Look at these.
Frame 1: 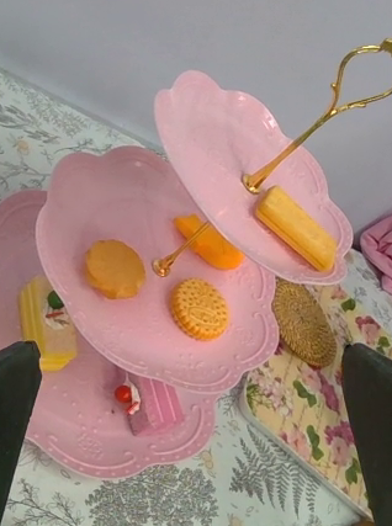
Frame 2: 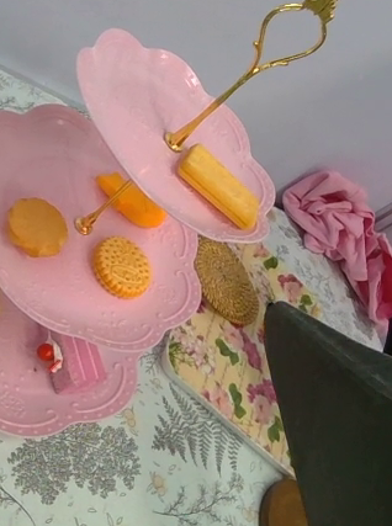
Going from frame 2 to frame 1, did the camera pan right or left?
Left.
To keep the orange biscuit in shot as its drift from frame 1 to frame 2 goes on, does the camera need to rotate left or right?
Left.
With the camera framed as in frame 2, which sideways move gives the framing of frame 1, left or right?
Left.
